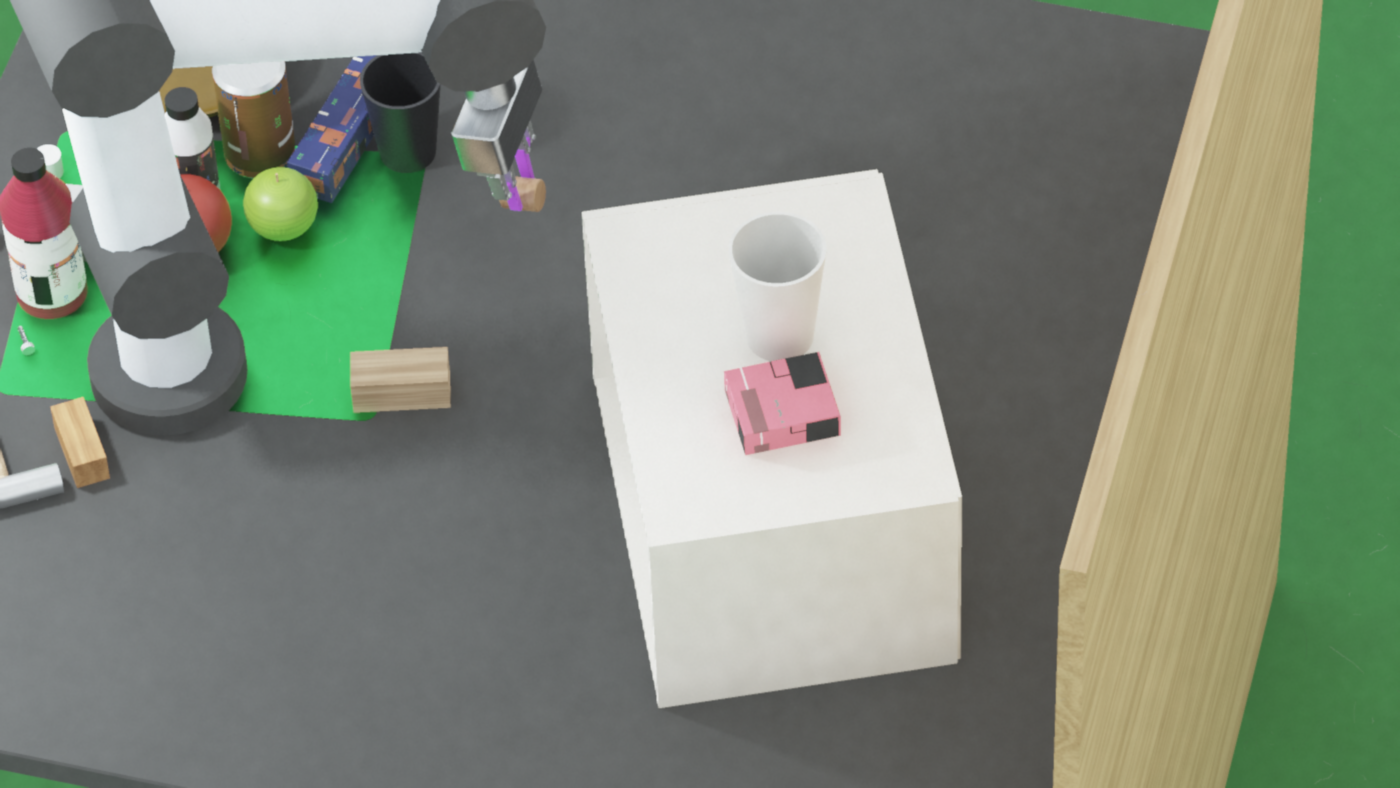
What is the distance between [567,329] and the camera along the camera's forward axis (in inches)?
202.55

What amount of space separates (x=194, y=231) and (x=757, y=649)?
2.010 feet

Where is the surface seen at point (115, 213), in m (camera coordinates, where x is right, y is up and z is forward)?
(-0.499, 0.154, 4.887)

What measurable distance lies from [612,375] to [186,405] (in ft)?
1.244

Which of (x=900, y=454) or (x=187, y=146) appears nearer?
(x=900, y=454)

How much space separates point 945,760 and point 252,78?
924mm

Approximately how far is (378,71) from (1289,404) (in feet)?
3.505

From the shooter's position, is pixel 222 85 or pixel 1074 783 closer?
pixel 1074 783

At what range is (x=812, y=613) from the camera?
4.808 metres

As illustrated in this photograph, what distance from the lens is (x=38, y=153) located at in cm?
505.5

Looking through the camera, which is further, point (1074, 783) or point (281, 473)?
point (281, 473)

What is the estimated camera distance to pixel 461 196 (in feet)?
17.221

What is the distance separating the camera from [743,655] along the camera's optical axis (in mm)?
4838

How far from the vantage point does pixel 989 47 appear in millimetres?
5346

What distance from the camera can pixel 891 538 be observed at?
4746 millimetres

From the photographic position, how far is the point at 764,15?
538.0cm

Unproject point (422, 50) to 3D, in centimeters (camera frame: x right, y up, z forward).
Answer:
(-23.8, 29.4, 489.9)

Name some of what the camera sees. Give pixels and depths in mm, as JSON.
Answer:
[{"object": "box", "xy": [782, 403], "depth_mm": 4758}, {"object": "block", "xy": [400, 379], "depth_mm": 5065}]
